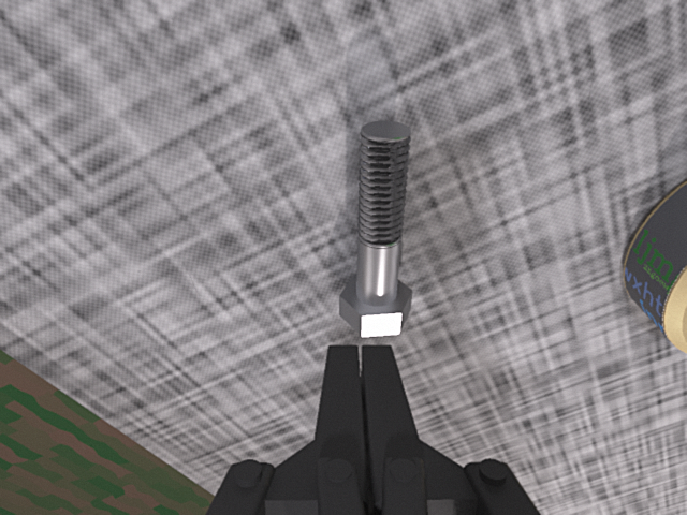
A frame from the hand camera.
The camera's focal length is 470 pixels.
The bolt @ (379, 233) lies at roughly 15.8 centimetres from the camera.
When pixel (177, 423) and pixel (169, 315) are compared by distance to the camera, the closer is pixel (169, 315).
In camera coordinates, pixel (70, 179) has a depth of 15.5 centimetres.
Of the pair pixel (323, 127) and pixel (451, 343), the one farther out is pixel (451, 343).
